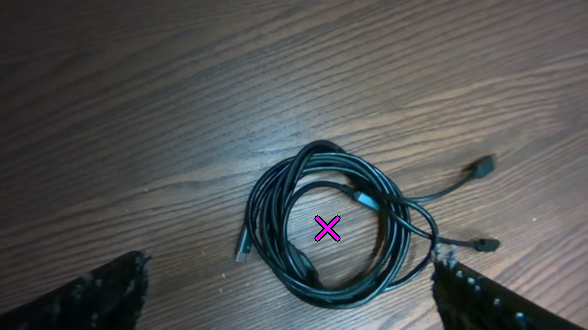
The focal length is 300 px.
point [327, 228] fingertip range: 15.4 centimeters
